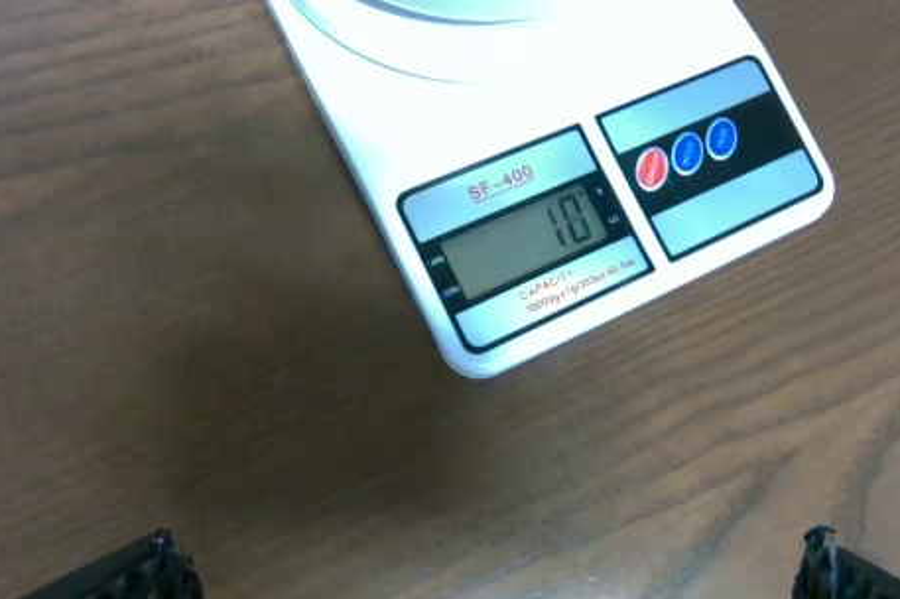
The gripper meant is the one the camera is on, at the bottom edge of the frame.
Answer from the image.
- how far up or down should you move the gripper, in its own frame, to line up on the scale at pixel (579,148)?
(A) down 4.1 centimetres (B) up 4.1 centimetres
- B
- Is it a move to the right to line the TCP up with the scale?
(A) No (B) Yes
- B
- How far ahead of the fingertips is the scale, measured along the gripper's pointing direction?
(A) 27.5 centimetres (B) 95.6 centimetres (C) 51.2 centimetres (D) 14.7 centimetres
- D
